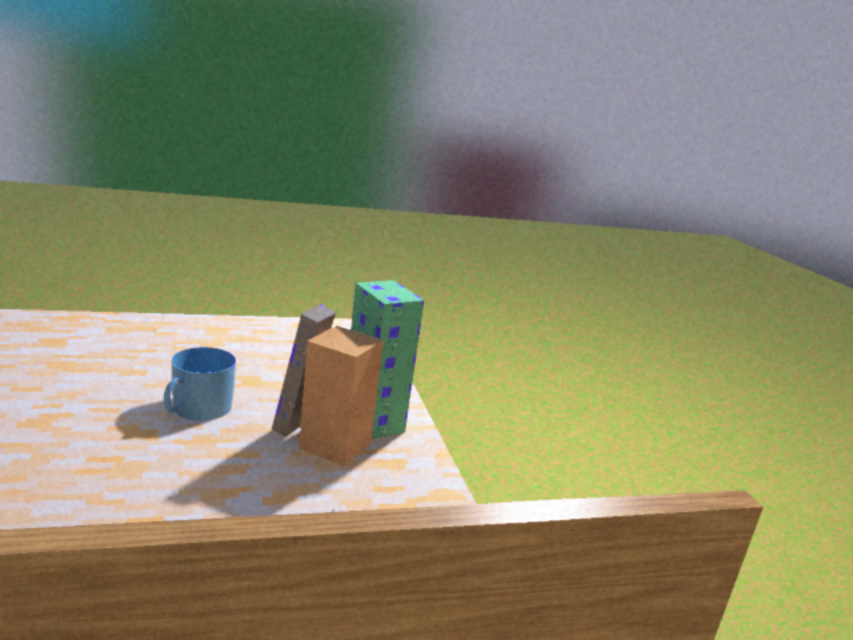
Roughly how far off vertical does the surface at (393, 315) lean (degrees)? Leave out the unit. 0
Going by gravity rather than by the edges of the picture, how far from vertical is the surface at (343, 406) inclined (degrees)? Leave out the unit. 0
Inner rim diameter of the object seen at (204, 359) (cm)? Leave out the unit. 9.6
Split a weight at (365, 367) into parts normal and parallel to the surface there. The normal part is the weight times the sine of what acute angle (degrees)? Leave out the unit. 0
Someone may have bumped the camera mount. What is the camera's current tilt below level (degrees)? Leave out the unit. 21
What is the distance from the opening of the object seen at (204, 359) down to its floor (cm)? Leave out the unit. 8.2
